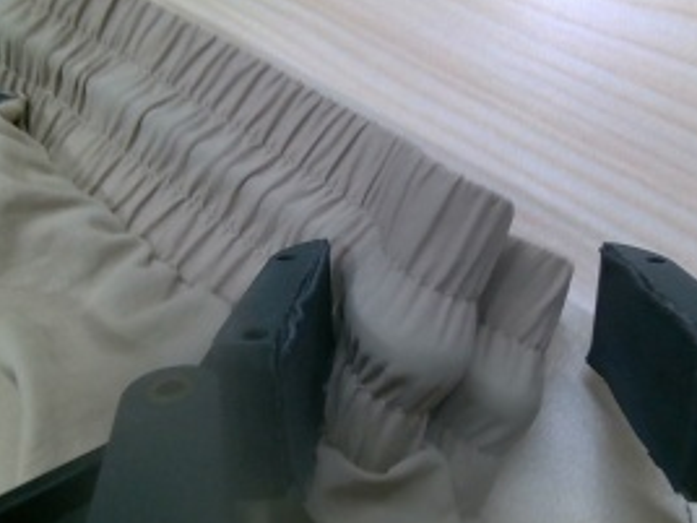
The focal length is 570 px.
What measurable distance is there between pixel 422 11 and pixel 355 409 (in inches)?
5.23

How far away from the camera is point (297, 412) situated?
78 millimetres

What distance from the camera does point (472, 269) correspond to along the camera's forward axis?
3.48 inches

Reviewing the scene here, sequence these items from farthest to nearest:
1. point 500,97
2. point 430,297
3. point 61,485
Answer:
point 500,97
point 430,297
point 61,485

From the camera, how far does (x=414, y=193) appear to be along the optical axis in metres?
0.09

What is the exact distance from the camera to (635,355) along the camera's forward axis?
7.9 cm

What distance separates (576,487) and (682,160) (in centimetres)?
8.0

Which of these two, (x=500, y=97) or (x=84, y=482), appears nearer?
(x=84, y=482)

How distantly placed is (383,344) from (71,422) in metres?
0.06

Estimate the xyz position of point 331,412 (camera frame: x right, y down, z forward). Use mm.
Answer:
(-2, 24, 93)

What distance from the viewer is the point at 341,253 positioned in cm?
10.0

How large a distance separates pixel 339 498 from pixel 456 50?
12.7 centimetres

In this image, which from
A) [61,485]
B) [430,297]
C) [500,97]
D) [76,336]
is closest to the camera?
[61,485]

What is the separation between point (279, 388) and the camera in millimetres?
71

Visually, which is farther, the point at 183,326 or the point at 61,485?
the point at 183,326

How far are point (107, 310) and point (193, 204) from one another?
0.03 metres

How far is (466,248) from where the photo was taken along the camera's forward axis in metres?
0.09

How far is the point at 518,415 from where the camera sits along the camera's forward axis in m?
0.09

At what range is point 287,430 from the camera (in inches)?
2.92

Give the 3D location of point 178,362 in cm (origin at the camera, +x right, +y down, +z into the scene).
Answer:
(-3.2, 1.9, 11.1)

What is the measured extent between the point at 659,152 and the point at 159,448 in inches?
4.92

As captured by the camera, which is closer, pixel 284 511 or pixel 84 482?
pixel 84 482

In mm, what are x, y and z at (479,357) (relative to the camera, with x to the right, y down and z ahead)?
(21, 15, 89)
